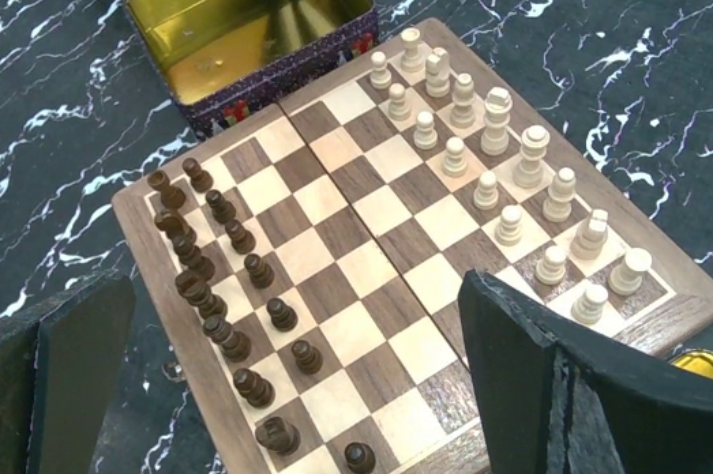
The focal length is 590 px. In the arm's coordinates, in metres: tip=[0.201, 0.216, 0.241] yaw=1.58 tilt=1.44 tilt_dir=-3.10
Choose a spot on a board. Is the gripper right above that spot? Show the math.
Board: pixel (387, 395)
Spot straight below the gripper: (385, 441)
Offset right in the picture ≈ 0.002 m
Offset up in the picture ≈ 0.024 m
Picture right, in the arm's axes = (cos(yaw), sin(yaw)) = (cos(1.58), sin(1.58)) = (-0.009, 1.000)
Picture up, in the arm's axes = (-sin(yaw), cos(yaw)) = (-1.000, -0.009)
Move = offset right · picture right + offset up · picture up = 0.002 · (-0.009, 1.000) + 0.024 · (-1.000, -0.009) = (-0.024, 0.002) m
Target = tip + move = (0.201, 0.216) + (-0.024, 0.002) = (0.177, 0.218) m
Length of the move = √((-0.024)² + 0.002²) = 0.024 m
Lined up (within 0.02 m)? 0.024 ≥ 0.02, so no
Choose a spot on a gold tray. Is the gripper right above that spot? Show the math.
Gold tray: pixel (222, 21)
Spot straight below the gripper: (385, 441)
Offset right in the picture ≈ -0.123 m
Offset up in the picture ≈ 0.369 m
Picture right, in the arm's axes = (cos(yaw), sin(yaw)) = (cos(1.58), sin(1.58)) = (-0.009, 1.000)
Picture up, in the arm's axes = (-sin(yaw), cos(yaw)) = (-1.000, -0.009)
Move = offset right · picture right + offset up · picture up = -0.123 · (-0.009, 1.000) + 0.369 · (-1.000, -0.009) = (-0.368, -0.126) m
Target = tip + move = (0.201, 0.216) + (-0.368, -0.126) = (-0.167, 0.090) m
Length of the move = √((-0.368)² + (-0.126)²) = 0.389 m
Lined up (within 0.02 m)? 0.389 ≥ 0.02, so no
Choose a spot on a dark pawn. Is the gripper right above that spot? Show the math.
Dark pawn: pixel (255, 388)
Spot straight below the gripper: (385, 441)
Offset right in the picture ≈ -0.065 m
Offset up in the picture ≈ 0.025 m
Picture right, in the arm's axes = (cos(yaw), sin(yaw)) = (cos(1.58), sin(1.58)) = (-0.009, 1.000)
Picture up, in the arm's axes = (-sin(yaw), cos(yaw)) = (-1.000, -0.009)
Move = offset right · picture right + offset up · picture up = -0.065 · (-0.009, 1.000) + 0.025 · (-1.000, -0.009) = (-0.024, -0.065) m
Target = tip + move = (0.201, 0.216) + (-0.024, -0.065) = (0.177, 0.151) m
Length of the move = √((-0.024)² + (-0.065)²) = 0.069 m
Lined up (within 0.02 m)? 0.069 ≥ 0.02, so no
